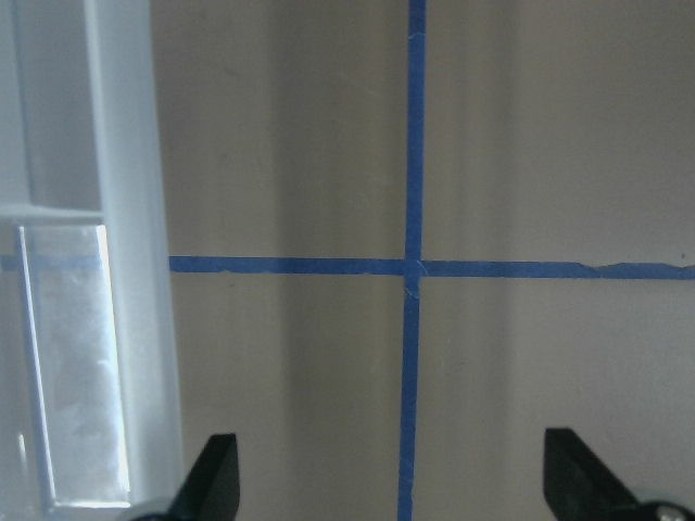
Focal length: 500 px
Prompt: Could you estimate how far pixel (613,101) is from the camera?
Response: About 29.0 centimetres.

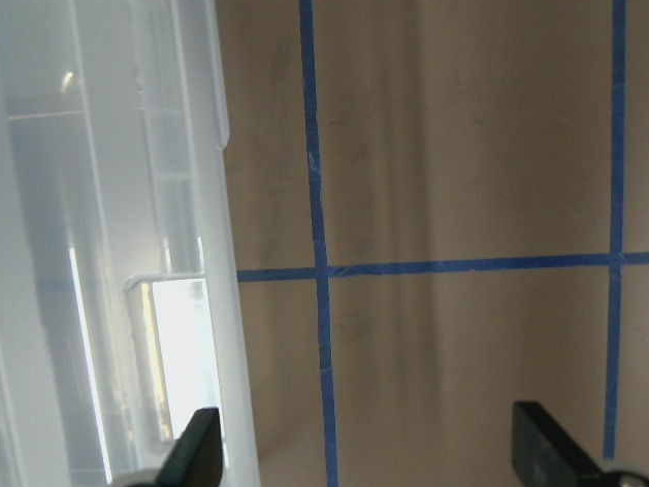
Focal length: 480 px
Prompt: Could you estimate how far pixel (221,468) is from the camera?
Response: About 14.6 centimetres.

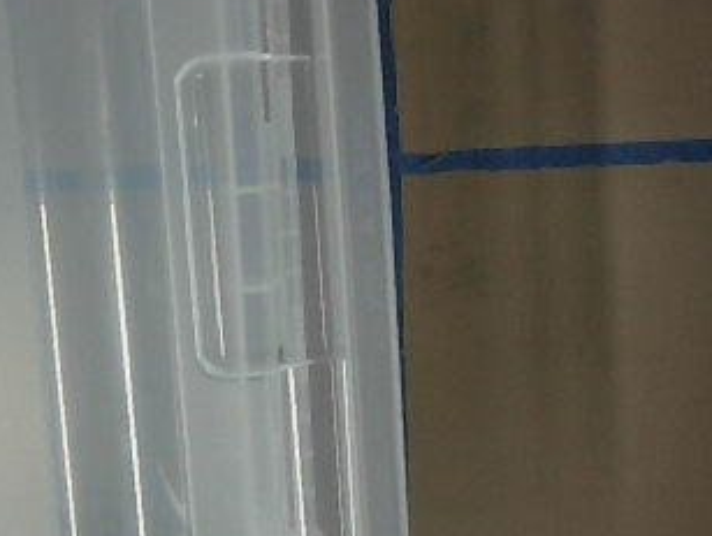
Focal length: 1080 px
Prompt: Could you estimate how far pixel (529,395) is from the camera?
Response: About 48.6 centimetres.

